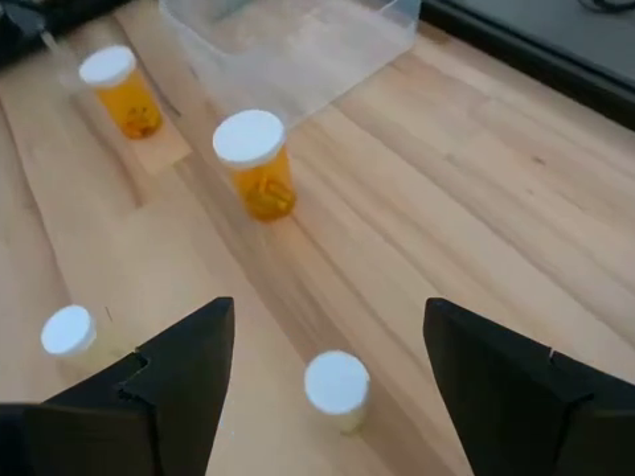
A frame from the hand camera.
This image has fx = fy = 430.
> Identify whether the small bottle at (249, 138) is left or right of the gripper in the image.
left
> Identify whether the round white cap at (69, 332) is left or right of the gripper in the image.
left
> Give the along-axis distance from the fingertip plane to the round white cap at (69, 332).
89 millimeters
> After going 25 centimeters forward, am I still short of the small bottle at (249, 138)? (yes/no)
no
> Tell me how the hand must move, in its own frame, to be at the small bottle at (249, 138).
39 millimeters to the left, 22 millimeters up and 175 millimeters forward
